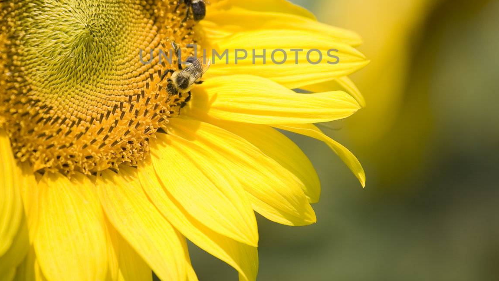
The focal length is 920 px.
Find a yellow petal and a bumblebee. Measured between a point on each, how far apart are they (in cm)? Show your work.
Yellow petal: pixel (267, 102), depth ≈ 33.3 cm
Bumblebee: pixel (185, 74), depth ≈ 33.7 cm
Gap in the image plane ≈ 3.2 cm
Depth gap = 33.7 - 33.3 = 0.4 cm
Distance = √(gap in the image plane² + depth gap²) = √(3.2² + 0.4²) = 3.2 cm
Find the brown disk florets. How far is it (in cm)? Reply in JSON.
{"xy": [70, 31], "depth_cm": 32.1}
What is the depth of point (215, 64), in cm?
35.5
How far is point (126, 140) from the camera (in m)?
0.333
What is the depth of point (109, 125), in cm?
33.4
